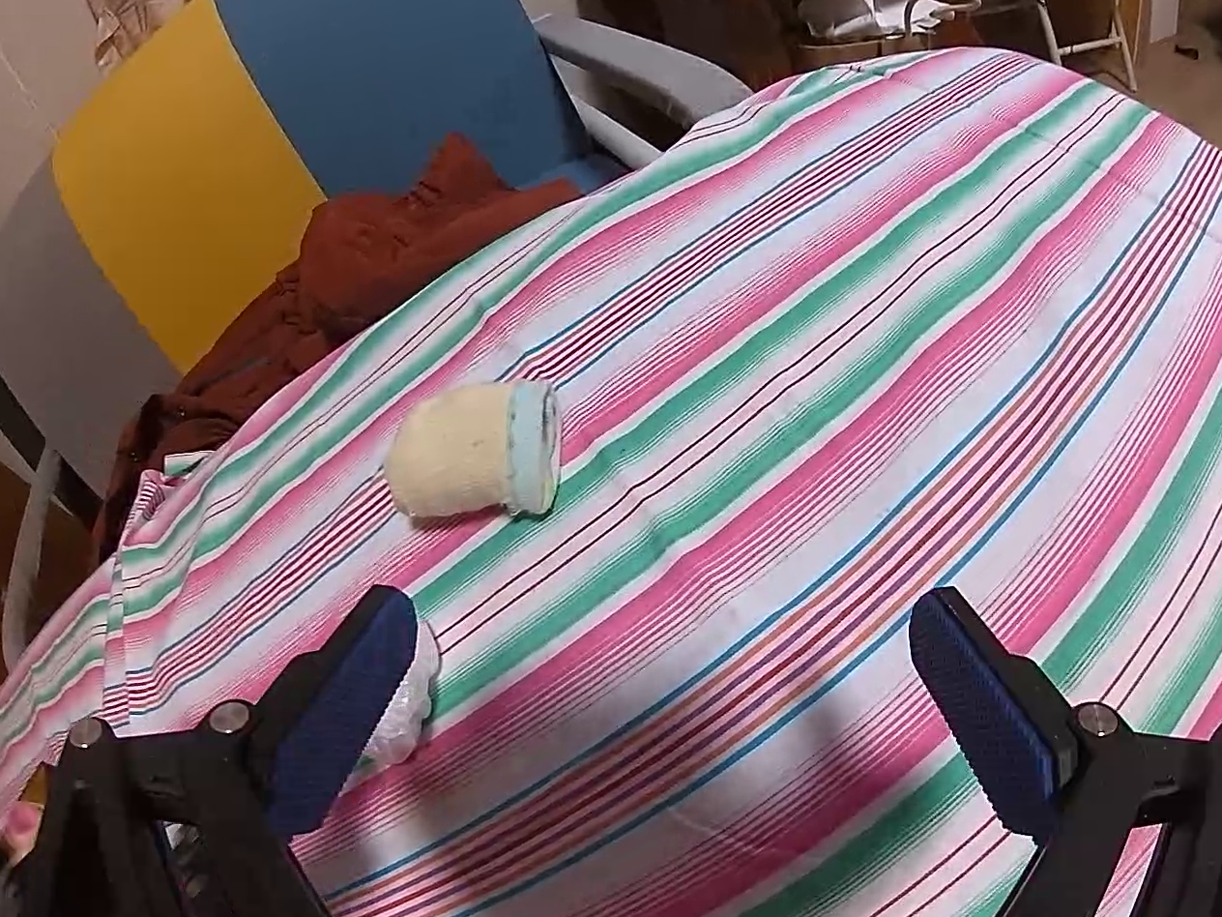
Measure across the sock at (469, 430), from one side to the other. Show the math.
Real size ≈ 5.7 cm
Edges: (467, 382), (475, 511)
Apparent size = √((475 - 467)² + (511 - 382)²) = 129 px
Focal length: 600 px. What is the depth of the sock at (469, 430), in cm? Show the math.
Distance = focal length × real size / apparent size = 600 × 5.7 / 129 = 26.5 cm
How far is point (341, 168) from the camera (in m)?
0.744
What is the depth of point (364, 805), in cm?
19.1
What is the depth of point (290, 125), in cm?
67.5
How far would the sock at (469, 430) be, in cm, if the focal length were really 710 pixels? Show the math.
Distance = focal length × real size / apparent size = 710 × 5.7 / 129 = 31.4 cm
